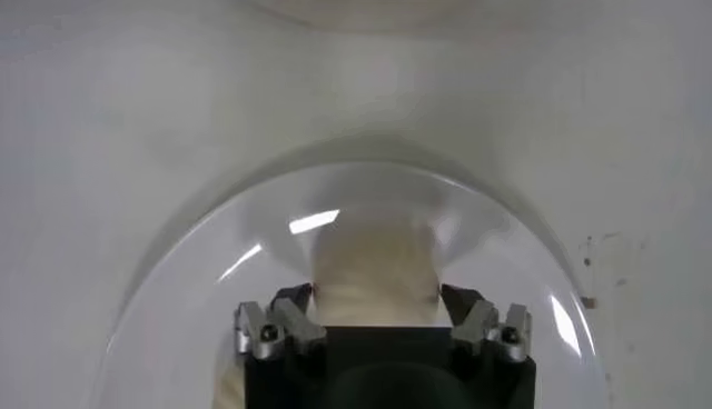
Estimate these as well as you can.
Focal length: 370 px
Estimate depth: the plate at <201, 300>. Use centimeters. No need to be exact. 23
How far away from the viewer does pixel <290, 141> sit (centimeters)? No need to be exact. 25
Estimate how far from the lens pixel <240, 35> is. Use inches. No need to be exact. 10
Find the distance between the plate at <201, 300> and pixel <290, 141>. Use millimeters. 117
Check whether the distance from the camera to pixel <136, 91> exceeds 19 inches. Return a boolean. false
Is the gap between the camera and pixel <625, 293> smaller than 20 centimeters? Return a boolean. false
